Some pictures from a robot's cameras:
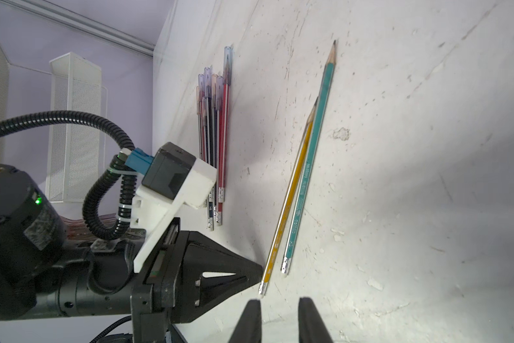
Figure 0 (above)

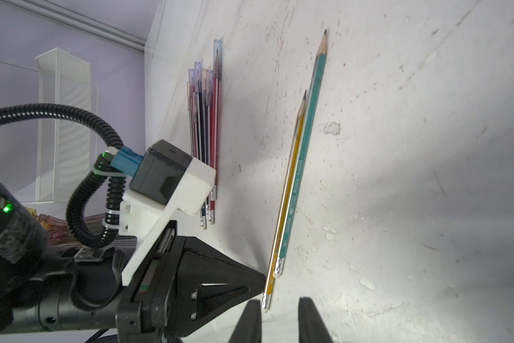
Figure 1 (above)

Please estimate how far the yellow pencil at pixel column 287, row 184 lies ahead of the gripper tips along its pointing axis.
Around 11 cm to go.
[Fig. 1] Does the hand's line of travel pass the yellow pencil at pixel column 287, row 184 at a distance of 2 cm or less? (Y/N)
Y
